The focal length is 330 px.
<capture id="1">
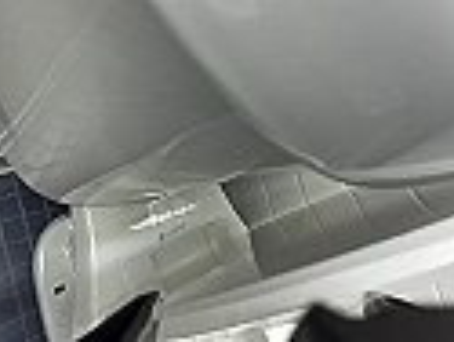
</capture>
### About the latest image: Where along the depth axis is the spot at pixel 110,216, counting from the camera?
It's about 41.0 cm away.

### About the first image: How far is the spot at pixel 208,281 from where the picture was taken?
About 46.8 cm.

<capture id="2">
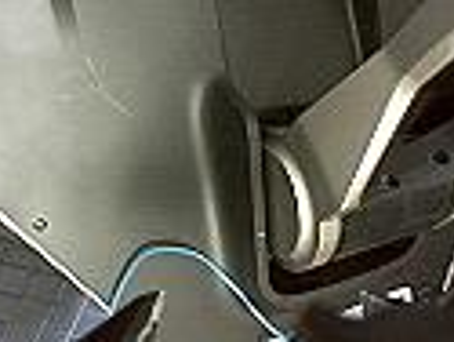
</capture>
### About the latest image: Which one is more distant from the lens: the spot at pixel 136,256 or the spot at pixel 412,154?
The spot at pixel 136,256 is farther.

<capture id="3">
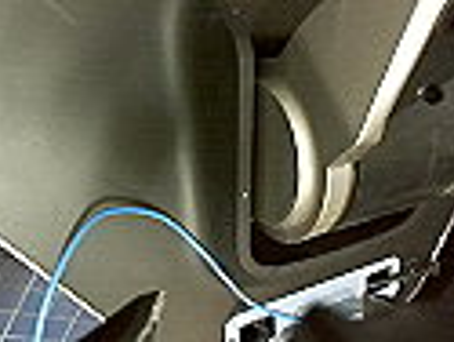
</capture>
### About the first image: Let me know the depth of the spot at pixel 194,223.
It's 48.7 cm away.

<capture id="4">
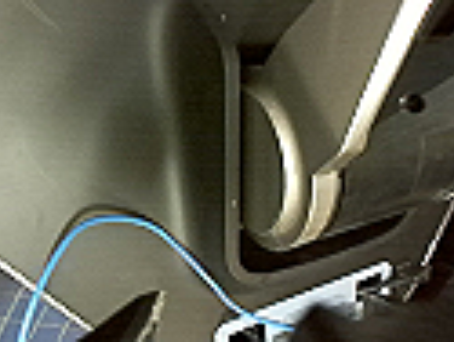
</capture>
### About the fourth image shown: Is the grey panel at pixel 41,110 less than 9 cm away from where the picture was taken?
No.

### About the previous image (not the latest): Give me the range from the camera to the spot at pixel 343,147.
16.9 cm or so.

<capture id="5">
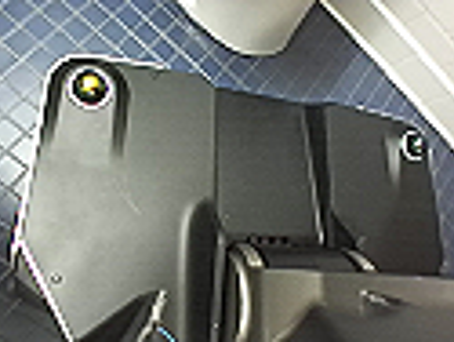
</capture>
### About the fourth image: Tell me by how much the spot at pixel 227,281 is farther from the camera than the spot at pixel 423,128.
Around 11.7 cm deeper.

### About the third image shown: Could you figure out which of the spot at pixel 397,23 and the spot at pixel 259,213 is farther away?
The spot at pixel 259,213 is farther.

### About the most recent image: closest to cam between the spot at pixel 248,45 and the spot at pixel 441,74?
The nearer one is the spot at pixel 248,45.

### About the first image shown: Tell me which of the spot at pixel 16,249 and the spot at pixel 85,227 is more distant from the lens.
The spot at pixel 16,249, by depth.

